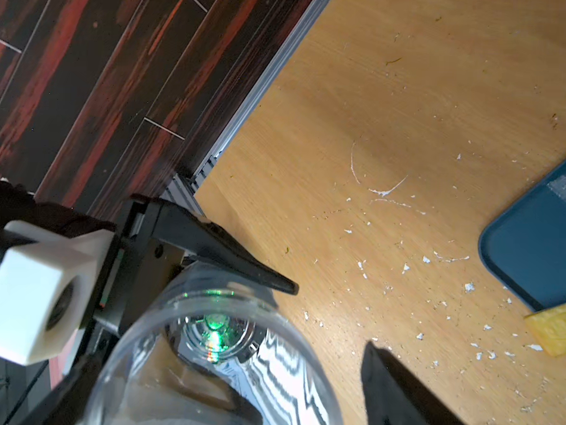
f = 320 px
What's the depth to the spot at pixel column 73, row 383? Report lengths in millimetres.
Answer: About 77 millimetres.
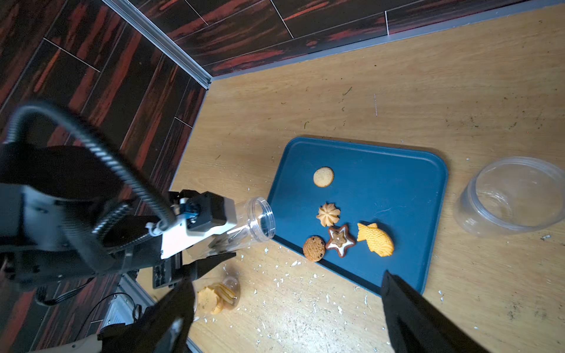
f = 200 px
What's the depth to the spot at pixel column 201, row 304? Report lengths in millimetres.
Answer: About 365 millimetres.
